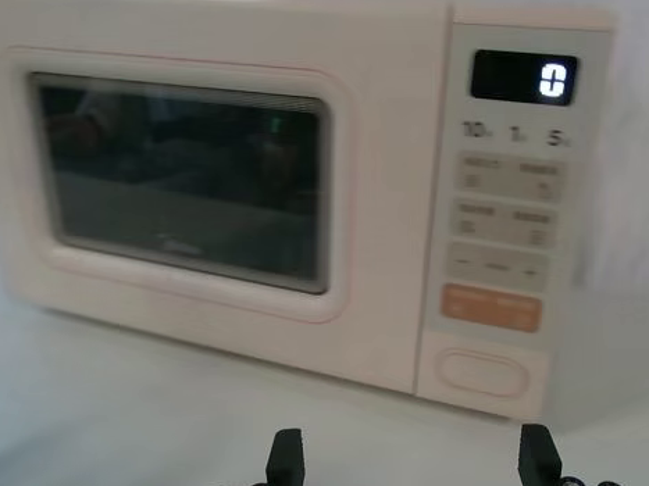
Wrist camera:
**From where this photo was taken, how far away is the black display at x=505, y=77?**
27.7 cm from the camera.

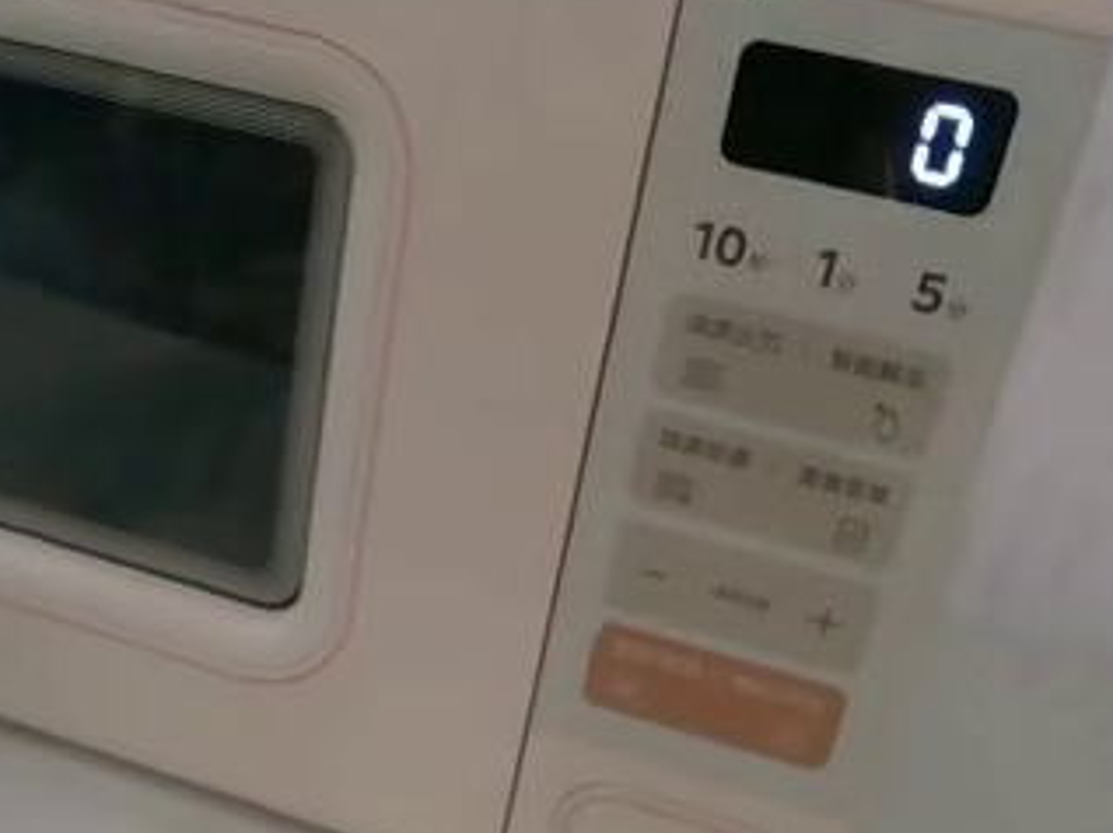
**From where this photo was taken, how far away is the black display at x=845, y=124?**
26.2 cm from the camera.

